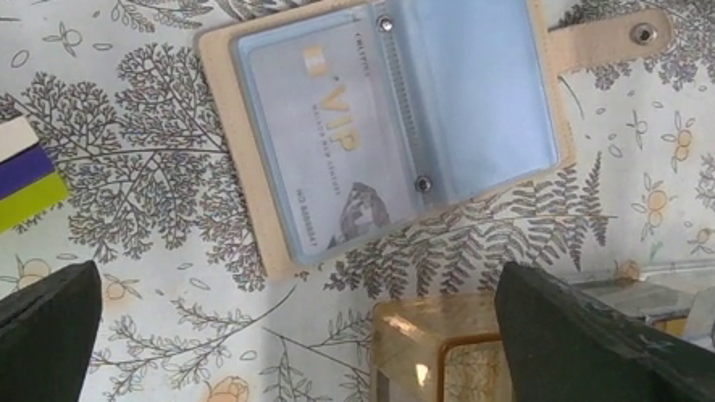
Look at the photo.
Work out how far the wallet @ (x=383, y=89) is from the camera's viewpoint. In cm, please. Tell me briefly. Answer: Depth: 29.0 centimeters.
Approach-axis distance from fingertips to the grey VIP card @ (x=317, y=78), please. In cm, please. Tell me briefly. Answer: It's 13.3 centimeters.
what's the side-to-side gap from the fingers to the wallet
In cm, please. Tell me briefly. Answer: For the wallet: 3.1 centimeters to the right.
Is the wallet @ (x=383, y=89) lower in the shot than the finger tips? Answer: No.
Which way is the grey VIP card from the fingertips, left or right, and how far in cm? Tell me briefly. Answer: From here, 0.4 centimeters to the right.
